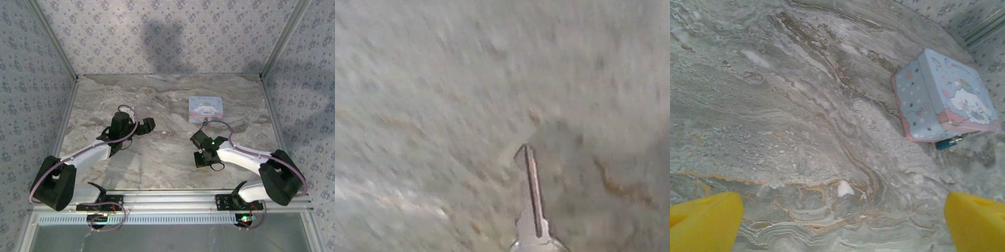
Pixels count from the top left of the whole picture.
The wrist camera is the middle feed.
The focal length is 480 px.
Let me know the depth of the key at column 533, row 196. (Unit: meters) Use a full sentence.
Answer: Looking through the camera, the key at column 533, row 196 is about 0.095 m away.
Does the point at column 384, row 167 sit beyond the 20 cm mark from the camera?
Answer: no
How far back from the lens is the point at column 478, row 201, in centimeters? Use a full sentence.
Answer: The z-distance from the camera to the point at column 478, row 201 is 9.7 cm.
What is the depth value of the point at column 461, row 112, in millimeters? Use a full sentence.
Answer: The distance between the lens and the point at column 461, row 112 is 93 mm.
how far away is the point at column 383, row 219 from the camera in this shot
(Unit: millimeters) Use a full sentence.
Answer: The point at column 383, row 219 sits 101 mm from the camera.
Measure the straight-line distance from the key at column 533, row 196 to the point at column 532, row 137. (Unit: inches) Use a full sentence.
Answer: A string stretched from the key at column 533, row 196 to the point at column 532, row 137 would measure 0.5 in.
